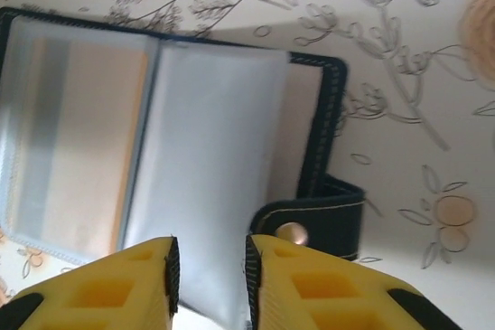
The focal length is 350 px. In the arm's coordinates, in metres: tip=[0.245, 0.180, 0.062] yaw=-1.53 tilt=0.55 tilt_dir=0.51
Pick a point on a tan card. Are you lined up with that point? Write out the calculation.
Tan card: pixel (89, 127)
Going straight down, the gripper lands at: (234, 225)
Gap right in the image ≈ -0.062 m
Gap up in the image ≈ 0.035 m
Image right, in the arm's axes = (cos(yaw), sin(yaw)) = (cos(-1.53), sin(-1.53)) = (0.041, -0.999)
Image up, in the arm's axes = (-sin(yaw), cos(yaw)) = (0.999, 0.041)
Move = gap right × image right + gap up × image up = -0.062 × (0.041, -0.999) + 0.035 × (0.999, 0.041) = (0.032, 0.063) m
New position = tip + move = (0.245, 0.180) + (0.032, 0.063) = (0.277, 0.243) m
Length of the move = √(0.032² + 0.063²) = 0.071 m
Lined up (within 0.02 m)? 0.071 ≥ 0.02, so no
